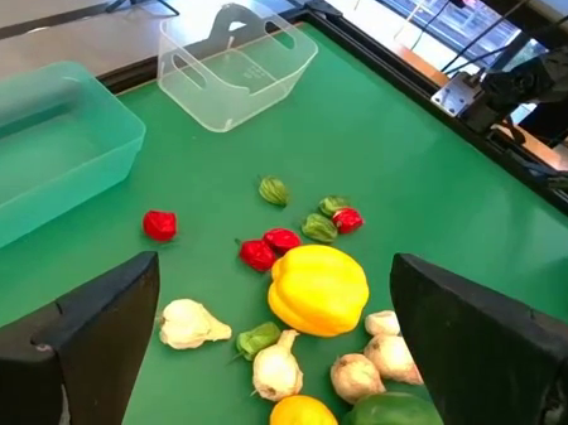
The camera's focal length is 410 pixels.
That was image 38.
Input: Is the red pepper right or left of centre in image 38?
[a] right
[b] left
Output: b
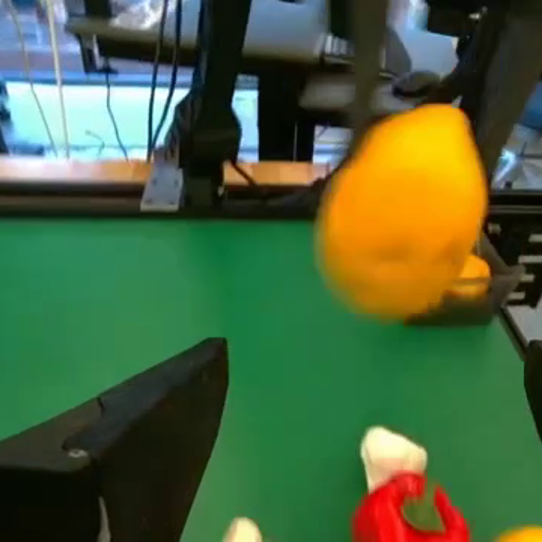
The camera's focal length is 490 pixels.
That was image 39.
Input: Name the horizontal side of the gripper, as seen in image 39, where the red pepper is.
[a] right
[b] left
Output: a
